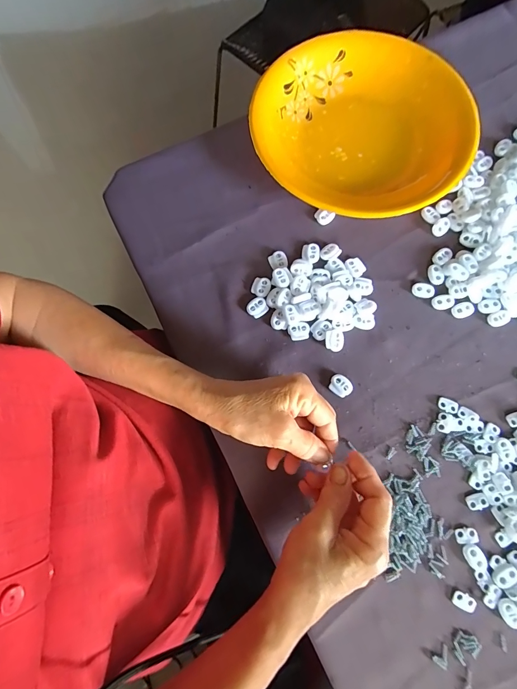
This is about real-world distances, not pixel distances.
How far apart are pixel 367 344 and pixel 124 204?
31.1cm

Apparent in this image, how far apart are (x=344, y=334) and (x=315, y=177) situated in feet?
0.610

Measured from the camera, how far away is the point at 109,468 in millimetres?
256

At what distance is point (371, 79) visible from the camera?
1.378 ft

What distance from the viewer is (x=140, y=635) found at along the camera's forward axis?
0.279 meters

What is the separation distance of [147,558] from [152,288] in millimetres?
249

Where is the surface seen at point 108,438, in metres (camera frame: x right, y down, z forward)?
(-0.118, 0.074, 0.268)

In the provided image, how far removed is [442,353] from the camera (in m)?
0.347

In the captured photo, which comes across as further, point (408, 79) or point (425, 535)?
point (408, 79)

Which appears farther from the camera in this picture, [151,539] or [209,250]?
[209,250]

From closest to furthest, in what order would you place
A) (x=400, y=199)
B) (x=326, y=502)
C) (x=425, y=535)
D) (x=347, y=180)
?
1. (x=326, y=502)
2. (x=425, y=535)
3. (x=400, y=199)
4. (x=347, y=180)

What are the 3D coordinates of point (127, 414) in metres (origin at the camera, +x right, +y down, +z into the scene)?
(-0.114, 0.061, 0.294)

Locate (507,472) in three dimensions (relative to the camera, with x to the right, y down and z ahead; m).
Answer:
(0.232, 0.119, 0.315)

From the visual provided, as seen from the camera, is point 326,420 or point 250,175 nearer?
point 326,420

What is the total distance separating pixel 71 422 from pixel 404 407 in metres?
0.295

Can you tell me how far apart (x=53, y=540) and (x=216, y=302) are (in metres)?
0.239

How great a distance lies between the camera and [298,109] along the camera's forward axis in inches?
16.35

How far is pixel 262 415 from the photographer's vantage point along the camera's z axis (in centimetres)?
25.3

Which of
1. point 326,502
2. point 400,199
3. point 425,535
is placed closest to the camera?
point 326,502

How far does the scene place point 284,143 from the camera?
1.281 feet

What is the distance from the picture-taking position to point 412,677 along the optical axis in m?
0.286

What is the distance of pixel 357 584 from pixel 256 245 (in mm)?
318

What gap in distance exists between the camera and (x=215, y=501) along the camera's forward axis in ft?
1.093
